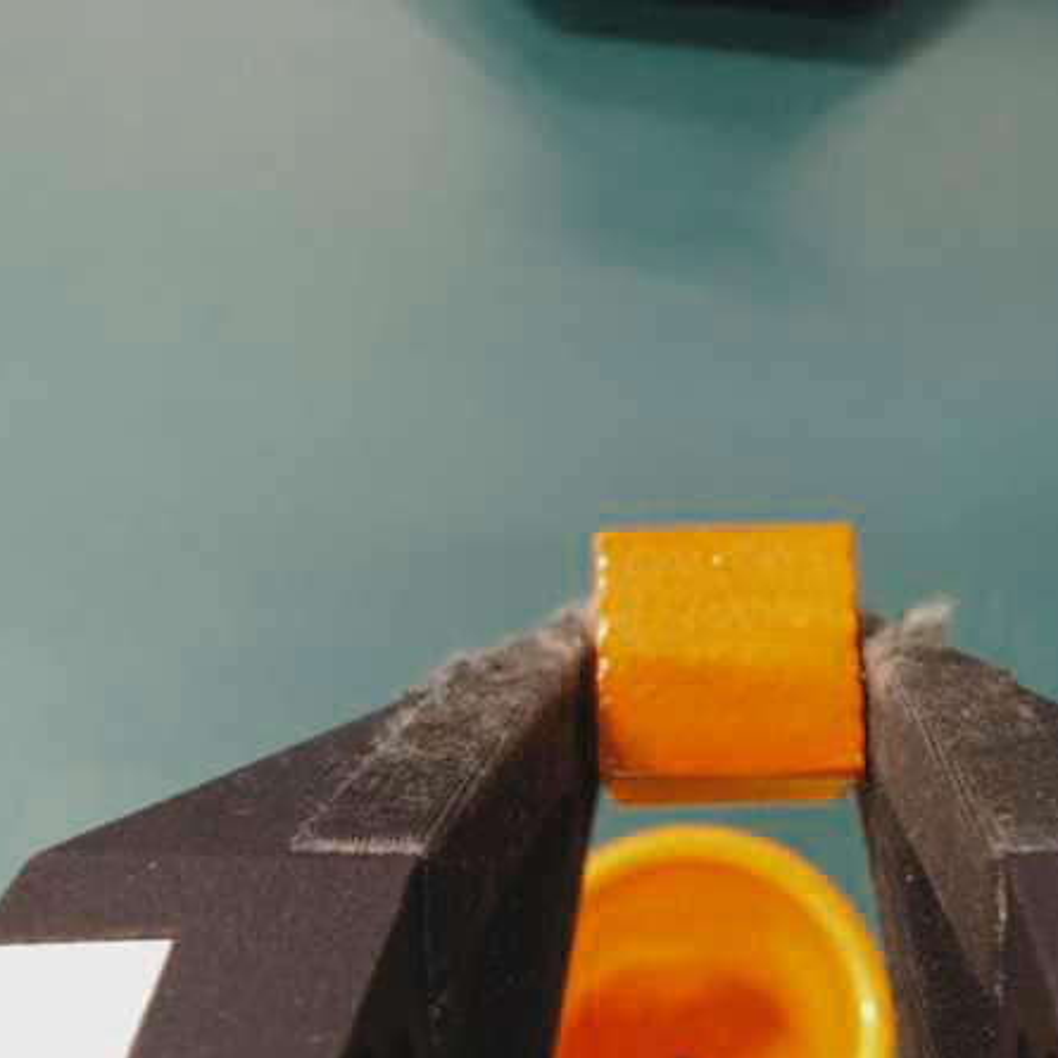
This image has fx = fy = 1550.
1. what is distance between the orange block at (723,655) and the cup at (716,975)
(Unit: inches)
5.8 in
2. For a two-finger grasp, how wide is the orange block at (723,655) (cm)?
2.6 cm
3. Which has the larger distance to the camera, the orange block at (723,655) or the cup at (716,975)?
the cup
